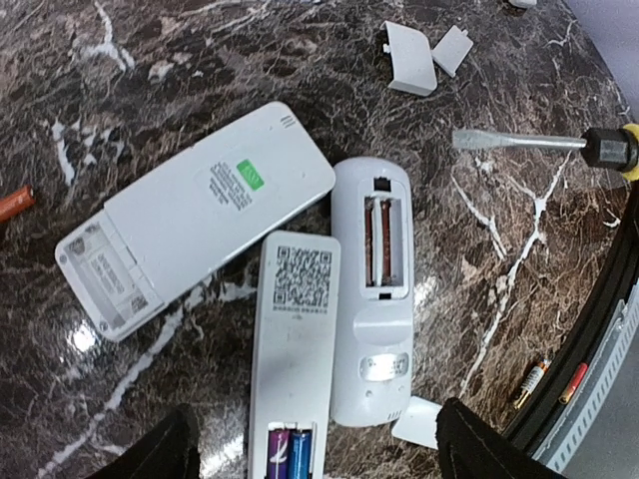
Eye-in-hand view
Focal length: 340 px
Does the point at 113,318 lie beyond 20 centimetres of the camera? No
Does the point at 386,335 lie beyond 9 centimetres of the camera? Yes
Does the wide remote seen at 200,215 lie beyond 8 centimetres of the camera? Yes
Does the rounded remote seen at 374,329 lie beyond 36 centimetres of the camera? No
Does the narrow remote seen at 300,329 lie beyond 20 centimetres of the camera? No
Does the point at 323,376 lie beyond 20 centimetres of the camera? No
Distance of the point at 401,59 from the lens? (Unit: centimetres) 20.1 centimetres
